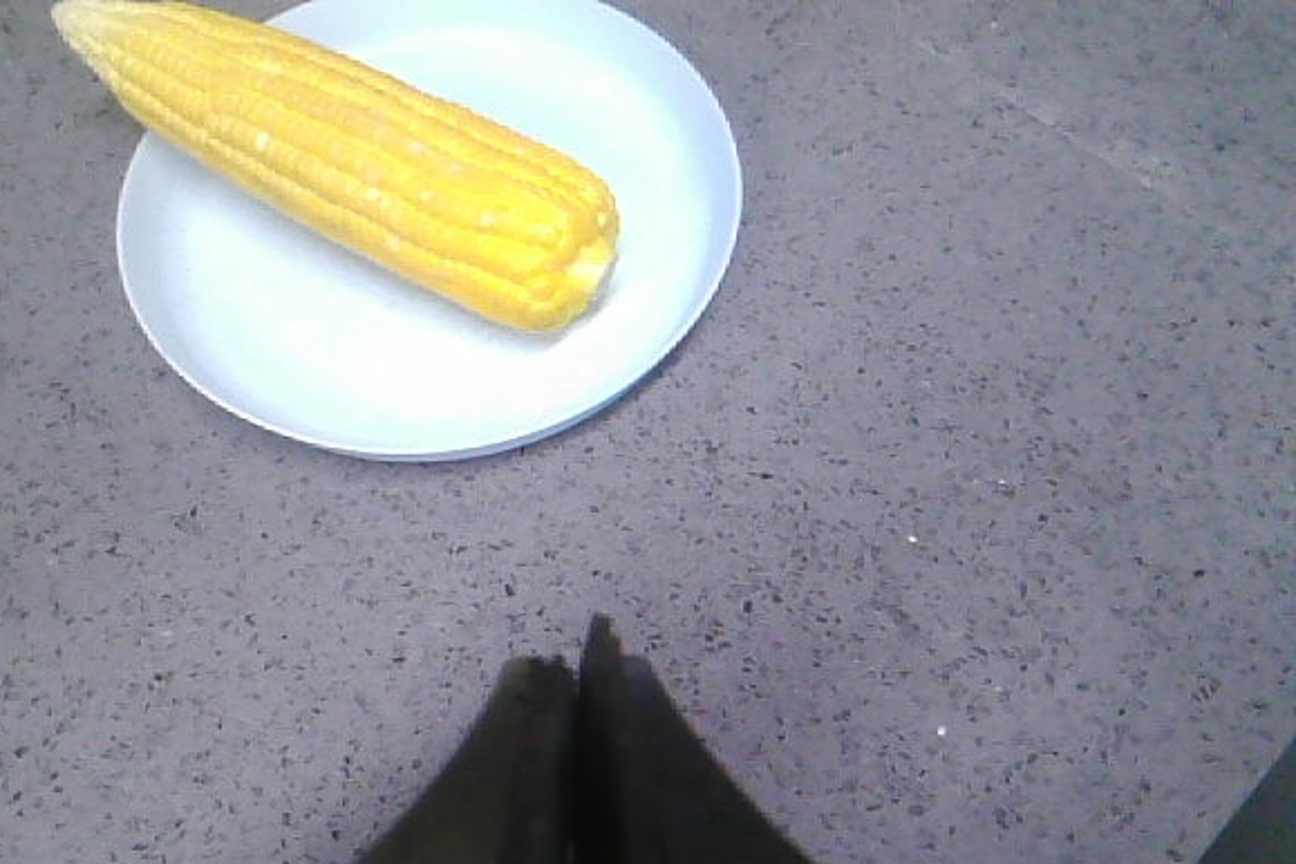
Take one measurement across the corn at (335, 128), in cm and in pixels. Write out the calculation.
Actual size ≈ 4.6 cm
Opposite edges: (293, 217), (366, 66)
Size in the image = √((366 - 293)² + (217 - 66)²) = 168 px
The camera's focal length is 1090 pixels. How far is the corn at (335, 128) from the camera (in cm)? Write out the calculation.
Distance = focal length · actual size / size in the image = 1090 · 4.6 / 168 = 29.8 cm
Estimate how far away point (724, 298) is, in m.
0.33
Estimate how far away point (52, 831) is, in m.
0.26
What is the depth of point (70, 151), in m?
0.37
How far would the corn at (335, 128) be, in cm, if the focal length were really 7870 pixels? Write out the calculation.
Distance = focal length · actual size / size in the image = 7870 · 4.6 / 168 = 215.5 cm
